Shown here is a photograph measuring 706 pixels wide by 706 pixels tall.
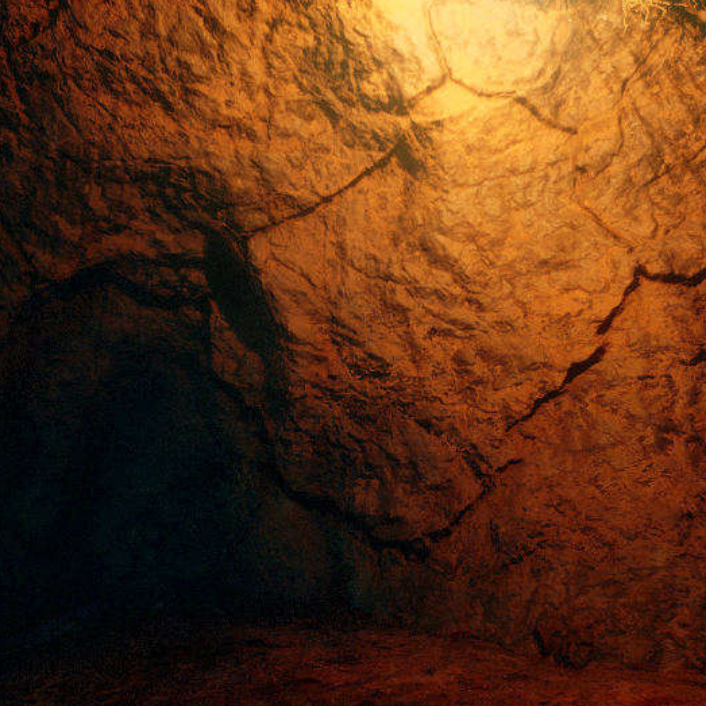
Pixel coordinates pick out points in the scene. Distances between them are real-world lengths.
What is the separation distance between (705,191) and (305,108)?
3436 millimetres

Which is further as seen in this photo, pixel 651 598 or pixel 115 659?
pixel 115 659

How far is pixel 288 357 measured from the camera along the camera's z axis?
15.7ft

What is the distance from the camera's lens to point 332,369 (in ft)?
15.7

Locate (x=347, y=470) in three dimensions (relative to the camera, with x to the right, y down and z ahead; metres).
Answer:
(-0.06, 1.28, 4.58)

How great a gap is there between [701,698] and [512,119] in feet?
13.3

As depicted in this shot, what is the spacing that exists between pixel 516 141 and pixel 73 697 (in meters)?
5.04

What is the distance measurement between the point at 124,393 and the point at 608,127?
5821 millimetres

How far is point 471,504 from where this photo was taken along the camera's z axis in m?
3.57

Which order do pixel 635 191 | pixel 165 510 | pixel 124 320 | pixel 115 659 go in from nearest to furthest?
pixel 115 659 → pixel 635 191 → pixel 124 320 → pixel 165 510

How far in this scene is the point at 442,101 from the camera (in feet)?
12.3

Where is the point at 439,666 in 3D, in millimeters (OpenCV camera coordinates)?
(493, 1792, 2355)

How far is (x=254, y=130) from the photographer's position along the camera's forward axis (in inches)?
160

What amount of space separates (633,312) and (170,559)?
5.40m

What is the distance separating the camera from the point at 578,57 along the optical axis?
3.82 metres

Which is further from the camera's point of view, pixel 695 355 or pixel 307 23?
pixel 307 23

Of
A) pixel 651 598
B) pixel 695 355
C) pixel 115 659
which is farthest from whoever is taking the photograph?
pixel 695 355

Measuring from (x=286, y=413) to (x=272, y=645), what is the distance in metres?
2.36

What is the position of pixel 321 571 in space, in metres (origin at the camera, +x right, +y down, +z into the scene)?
(-0.32, 2.26, 4.30)

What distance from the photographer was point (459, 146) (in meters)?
3.86

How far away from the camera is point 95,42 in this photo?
11.2 ft

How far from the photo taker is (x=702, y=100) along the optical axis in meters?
3.56

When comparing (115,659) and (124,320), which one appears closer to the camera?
(115,659)
